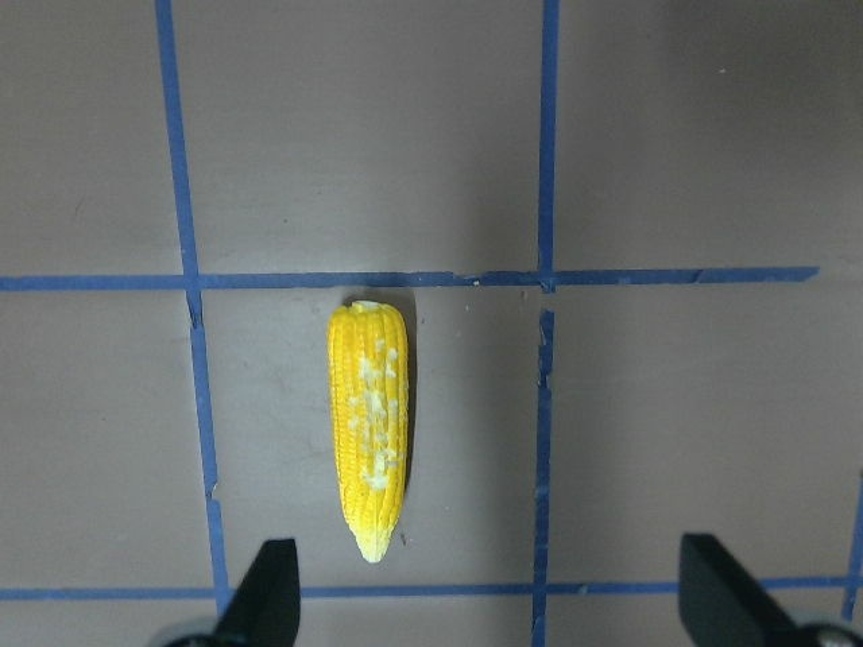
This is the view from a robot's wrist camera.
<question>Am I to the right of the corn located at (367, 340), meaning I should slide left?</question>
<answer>Yes.</answer>
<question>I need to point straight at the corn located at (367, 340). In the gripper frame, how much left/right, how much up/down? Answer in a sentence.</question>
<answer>To line the gripper up with the corn located at (367, 340) in its own frame, it should move 56 mm to the left and 23 mm up.</answer>
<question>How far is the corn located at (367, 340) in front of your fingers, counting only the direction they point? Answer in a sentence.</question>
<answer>The approach-axis offset between the TCP and the corn located at (367, 340) is 229 mm.</answer>
